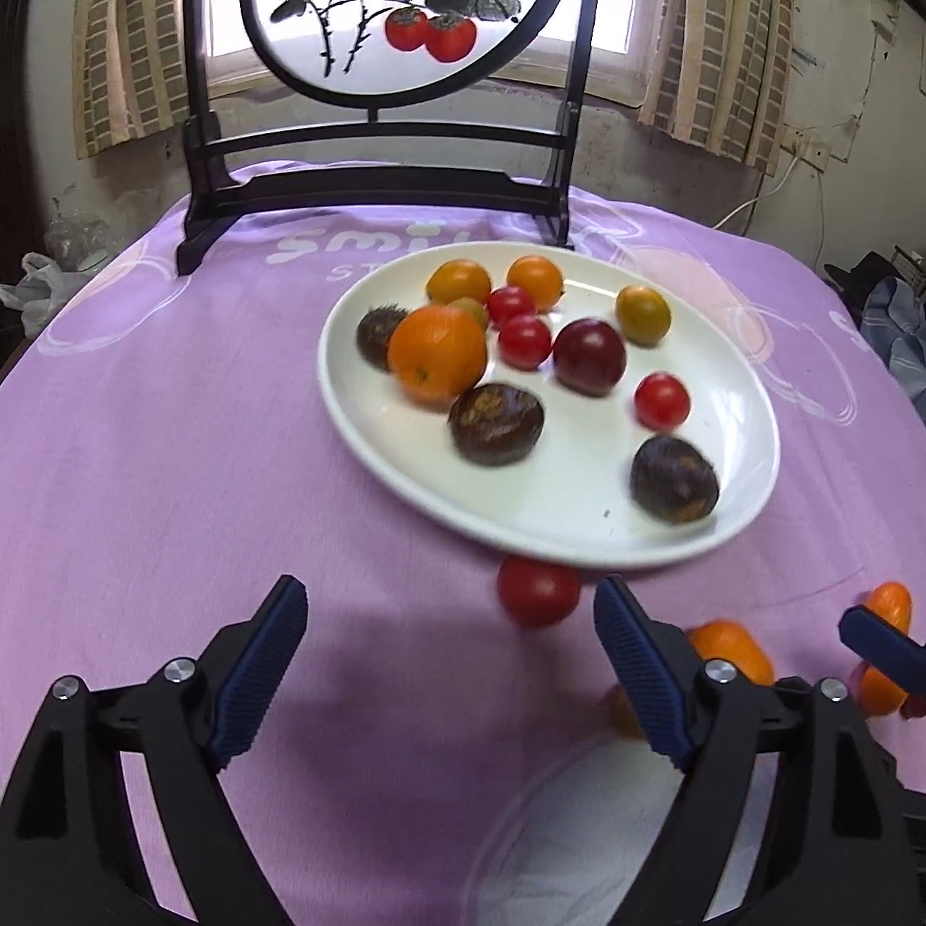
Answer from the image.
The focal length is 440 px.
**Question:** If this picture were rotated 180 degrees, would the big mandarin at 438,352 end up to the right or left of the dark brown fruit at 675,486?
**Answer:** Right.

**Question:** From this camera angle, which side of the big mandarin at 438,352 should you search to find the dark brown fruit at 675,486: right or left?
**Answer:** Right.

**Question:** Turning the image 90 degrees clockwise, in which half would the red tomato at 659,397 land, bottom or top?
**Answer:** Bottom.

